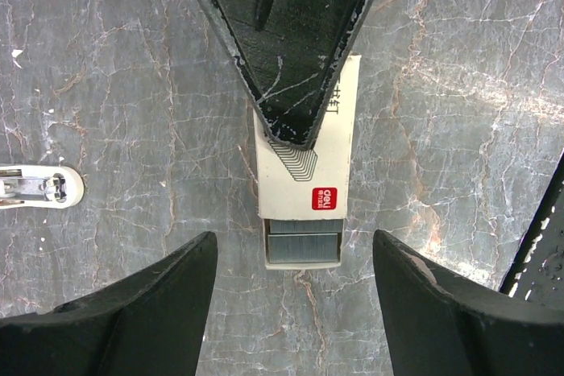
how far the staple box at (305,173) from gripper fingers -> 4.4 cm
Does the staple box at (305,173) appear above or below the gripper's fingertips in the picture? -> above
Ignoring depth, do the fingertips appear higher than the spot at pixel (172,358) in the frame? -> yes
